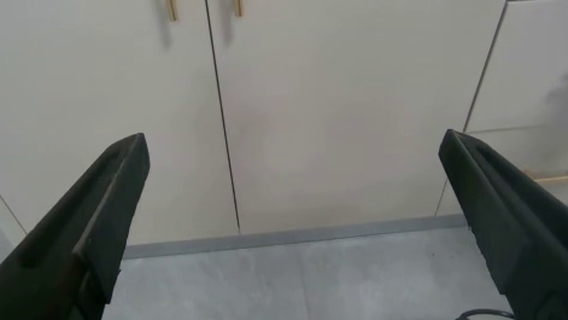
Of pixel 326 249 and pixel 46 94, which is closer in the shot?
pixel 46 94

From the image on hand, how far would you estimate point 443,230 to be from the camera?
3.055ft

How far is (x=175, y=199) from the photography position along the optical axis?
0.704 meters

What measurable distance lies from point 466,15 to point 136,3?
44.1 cm

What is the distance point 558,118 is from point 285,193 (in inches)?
19.45

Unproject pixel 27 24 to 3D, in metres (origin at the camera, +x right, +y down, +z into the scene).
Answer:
(-0.323, -0.170, 0.480)

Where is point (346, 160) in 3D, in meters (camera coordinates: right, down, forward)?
(0.108, 0.000, 0.696)

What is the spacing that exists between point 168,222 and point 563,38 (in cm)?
71.5

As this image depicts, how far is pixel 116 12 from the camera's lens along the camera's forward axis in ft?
1.602

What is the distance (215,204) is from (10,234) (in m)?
0.379

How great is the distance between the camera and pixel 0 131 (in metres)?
0.566

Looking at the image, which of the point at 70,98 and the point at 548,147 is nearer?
the point at 70,98

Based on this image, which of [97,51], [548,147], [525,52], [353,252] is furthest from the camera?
[353,252]

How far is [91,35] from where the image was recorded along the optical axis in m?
0.500

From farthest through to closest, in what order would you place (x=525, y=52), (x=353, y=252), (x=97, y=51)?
(x=353, y=252)
(x=525, y=52)
(x=97, y=51)

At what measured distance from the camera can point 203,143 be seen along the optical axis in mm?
633

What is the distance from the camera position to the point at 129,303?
78.4 centimetres

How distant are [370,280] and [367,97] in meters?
0.408

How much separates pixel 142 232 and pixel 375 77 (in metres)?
0.506

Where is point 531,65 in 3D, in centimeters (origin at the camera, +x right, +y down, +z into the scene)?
(38.0, -14.5, 62.2)

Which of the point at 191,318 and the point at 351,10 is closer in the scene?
the point at 351,10

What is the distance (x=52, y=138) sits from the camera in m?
0.587

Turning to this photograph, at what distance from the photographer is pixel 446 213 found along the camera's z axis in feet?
2.687
